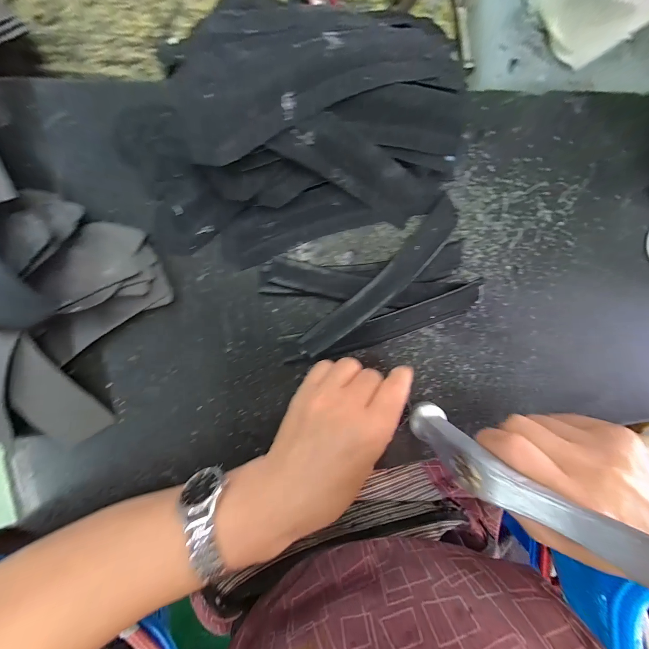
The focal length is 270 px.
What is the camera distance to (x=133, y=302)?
18.4cm

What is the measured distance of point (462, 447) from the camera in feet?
0.545

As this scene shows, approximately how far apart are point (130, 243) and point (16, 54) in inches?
6.02

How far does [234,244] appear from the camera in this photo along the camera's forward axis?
19.8cm

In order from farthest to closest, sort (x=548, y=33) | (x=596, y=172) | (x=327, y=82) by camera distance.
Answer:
1. (x=596, y=172)
2. (x=548, y=33)
3. (x=327, y=82)

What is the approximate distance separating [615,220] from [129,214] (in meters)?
0.393

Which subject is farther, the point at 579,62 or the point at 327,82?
the point at 579,62

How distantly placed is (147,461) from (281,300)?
0.158 metres

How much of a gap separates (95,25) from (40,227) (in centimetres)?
16.5

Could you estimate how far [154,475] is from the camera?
21.0cm

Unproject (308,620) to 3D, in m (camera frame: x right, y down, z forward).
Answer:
(-0.011, 0.203, 0.188)

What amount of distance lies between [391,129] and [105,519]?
0.329 meters

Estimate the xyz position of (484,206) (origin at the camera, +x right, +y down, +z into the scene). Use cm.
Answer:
(13.1, -9.7, 22.6)

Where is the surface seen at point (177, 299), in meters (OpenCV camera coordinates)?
(-0.105, -0.018, 0.196)

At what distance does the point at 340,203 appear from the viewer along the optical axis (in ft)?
0.663

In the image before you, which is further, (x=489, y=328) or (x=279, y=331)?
(x=489, y=328)

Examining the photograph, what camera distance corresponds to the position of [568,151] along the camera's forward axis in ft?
0.762

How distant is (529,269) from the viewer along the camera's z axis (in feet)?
0.785

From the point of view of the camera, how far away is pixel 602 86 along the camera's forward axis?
0.227 metres

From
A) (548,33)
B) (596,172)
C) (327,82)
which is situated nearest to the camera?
(327,82)

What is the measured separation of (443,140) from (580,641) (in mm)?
322

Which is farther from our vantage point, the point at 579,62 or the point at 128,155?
the point at 579,62

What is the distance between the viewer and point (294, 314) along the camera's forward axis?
0.698 ft
